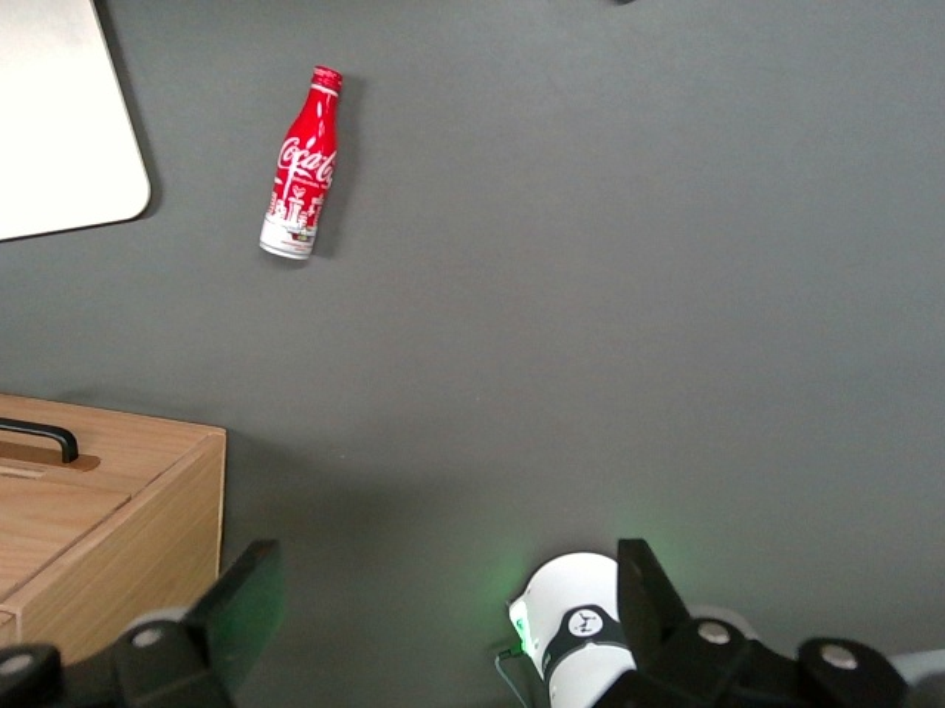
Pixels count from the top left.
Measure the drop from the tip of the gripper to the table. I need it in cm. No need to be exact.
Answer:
51
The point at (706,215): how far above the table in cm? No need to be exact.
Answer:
0
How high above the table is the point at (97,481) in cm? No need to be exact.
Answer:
15
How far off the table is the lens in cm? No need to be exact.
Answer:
64
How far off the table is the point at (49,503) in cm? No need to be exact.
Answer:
20
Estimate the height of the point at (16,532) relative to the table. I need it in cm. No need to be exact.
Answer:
24
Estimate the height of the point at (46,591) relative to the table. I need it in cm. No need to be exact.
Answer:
29
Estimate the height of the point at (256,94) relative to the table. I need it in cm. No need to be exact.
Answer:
0
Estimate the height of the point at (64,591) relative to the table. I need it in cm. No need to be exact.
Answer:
27
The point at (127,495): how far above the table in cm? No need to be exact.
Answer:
17
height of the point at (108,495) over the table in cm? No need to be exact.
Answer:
17
